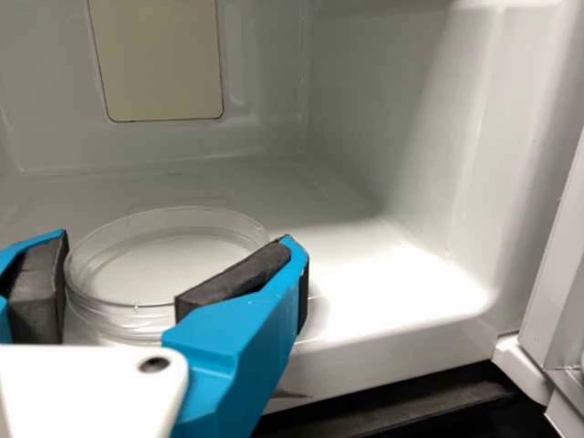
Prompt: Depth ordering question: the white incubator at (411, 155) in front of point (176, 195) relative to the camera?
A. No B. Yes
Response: B. Yes

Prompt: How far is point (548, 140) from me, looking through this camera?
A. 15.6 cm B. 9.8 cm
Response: A. 15.6 cm

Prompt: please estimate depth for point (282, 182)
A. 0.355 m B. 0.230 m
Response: A. 0.355 m

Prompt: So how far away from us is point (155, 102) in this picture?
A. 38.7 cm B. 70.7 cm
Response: A. 38.7 cm

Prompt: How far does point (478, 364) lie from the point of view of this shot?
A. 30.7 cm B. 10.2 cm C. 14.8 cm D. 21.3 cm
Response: D. 21.3 cm

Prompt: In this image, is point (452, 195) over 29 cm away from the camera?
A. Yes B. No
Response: B. No

